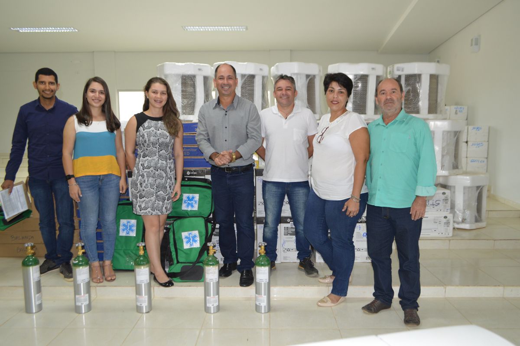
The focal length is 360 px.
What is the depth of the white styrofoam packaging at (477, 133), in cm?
591.8
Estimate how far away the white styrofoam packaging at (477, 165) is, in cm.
595.7
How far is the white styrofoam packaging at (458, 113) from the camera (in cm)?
677.0
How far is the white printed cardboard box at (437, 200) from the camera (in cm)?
400.4
